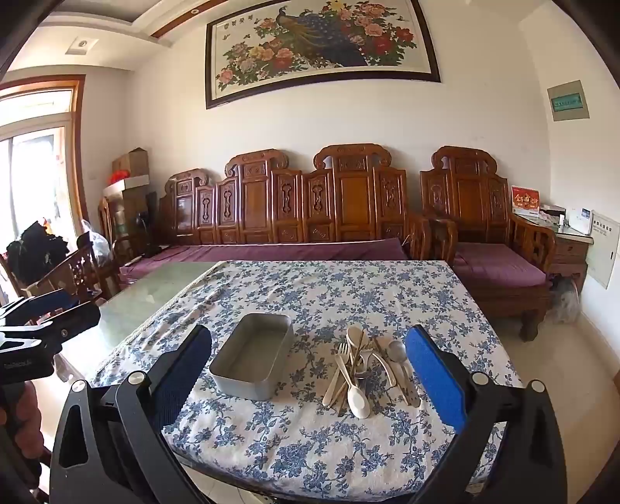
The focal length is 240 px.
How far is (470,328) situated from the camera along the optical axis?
0.48m

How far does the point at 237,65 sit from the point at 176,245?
64.62 inches

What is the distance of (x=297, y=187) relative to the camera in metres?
1.60

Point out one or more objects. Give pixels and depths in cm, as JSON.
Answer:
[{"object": "worktop", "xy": [348, 445], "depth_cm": 27.6}]

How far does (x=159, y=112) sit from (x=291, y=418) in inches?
102.61

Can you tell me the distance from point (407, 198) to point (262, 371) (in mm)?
1380

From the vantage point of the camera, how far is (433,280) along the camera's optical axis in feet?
2.40

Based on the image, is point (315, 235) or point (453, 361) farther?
point (315, 235)

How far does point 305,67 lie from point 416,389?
190.0cm

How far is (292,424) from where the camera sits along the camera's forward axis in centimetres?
32.3

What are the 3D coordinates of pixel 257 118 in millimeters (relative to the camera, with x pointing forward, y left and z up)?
(1536, 385, 1081)

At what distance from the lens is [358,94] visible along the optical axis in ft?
4.35

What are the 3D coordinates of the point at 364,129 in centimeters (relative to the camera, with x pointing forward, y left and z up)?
(141.2, -38.1, 89.8)

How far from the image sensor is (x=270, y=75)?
1.37 meters

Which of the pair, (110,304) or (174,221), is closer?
(110,304)

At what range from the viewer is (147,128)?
1.74 meters

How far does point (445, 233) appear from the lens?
3.251 feet

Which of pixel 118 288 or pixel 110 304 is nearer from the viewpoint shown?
pixel 110 304
